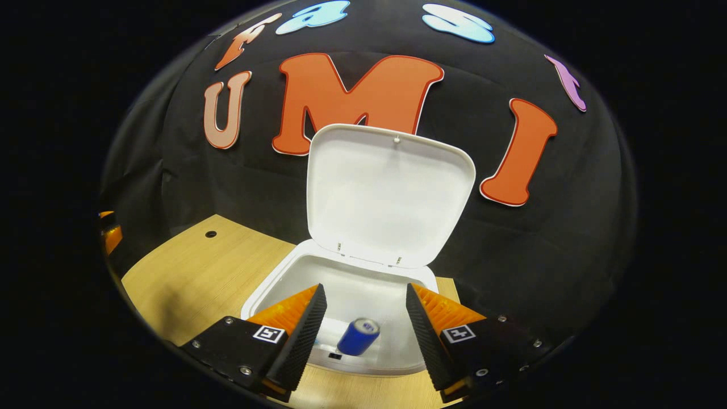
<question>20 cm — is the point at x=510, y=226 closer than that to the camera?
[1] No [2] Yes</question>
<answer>[1]</answer>
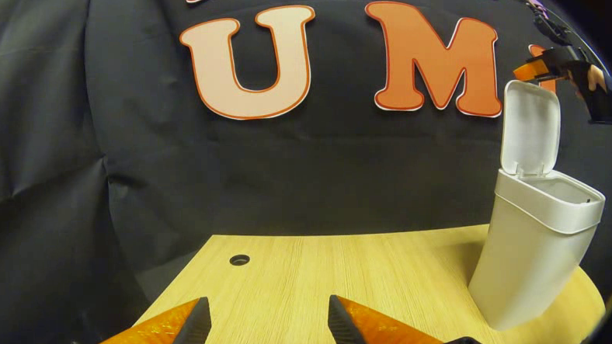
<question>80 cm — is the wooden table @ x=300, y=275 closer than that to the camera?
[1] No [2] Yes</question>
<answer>[2]</answer>
